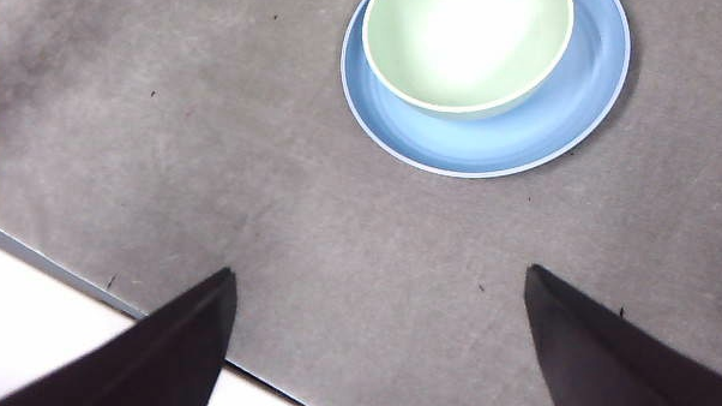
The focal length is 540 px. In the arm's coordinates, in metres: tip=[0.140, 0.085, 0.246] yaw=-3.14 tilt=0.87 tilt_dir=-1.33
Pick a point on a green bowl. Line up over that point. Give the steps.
Green bowl: pixel (469, 25)
Going straight down, the gripper lands at: (480, 375)
Error right in the image ~ 0.011 m, ignoring height (the point only appears left of the landing spot because of the viewpoint)
Error up in the image ~ 0.251 m
Image right, in the arm's axes = (cos(yaw), sin(yaw)) = (cos(-3.14), sin(-3.14)) = (-1.000, -0.002)
Image up, in the arm's axes = (-sin(yaw), cos(yaw)) = (0.002, -1.000)
Move = error right * image right + error up * image up = 0.011 * (-1.000, -0.002) + 0.251 * (0.002, -1.000) = (-0.010, -0.251) m
New position = tip + move = (0.140, 0.085) + (-0.010, -0.251) = (0.130, -0.166) m
Distance to move = sqrt((-0.010)**2 + (-0.251)**2) = 0.251 m
Lined up to begin with (within 0.02 m)? 0.251 >= 0.02, so no
